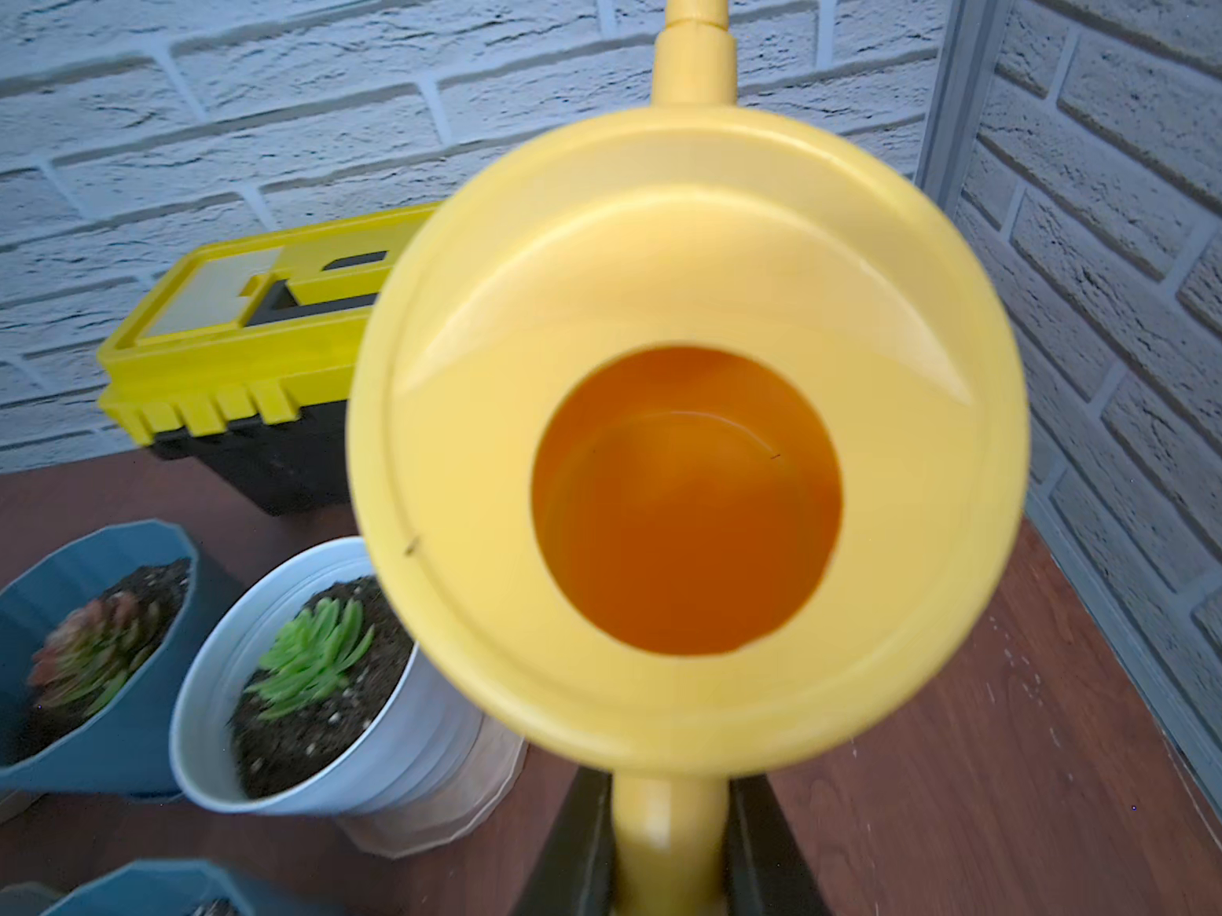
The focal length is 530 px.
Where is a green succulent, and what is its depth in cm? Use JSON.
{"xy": [316, 650], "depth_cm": 28.4}
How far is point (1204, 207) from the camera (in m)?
0.271
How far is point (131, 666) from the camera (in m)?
0.307
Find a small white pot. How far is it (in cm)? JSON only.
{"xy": [410, 751], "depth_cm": 25.8}
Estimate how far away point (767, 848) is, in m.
0.069
